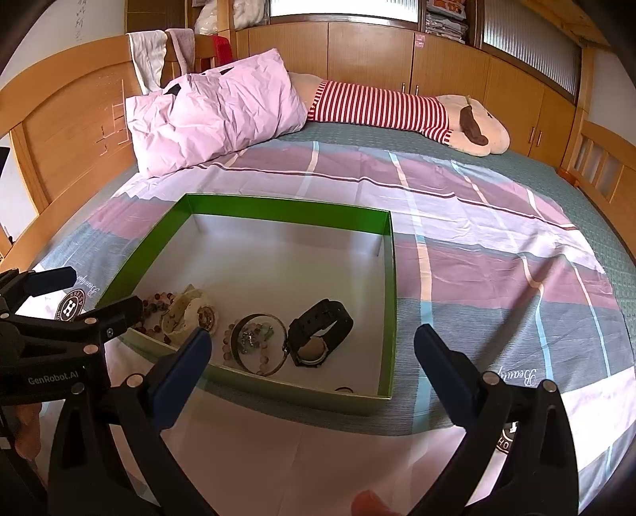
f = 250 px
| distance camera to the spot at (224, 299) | 26.7 centimetres. |
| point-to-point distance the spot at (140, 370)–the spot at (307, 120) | 90.7 centimetres. |
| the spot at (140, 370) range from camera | 19.4 centimetres. |
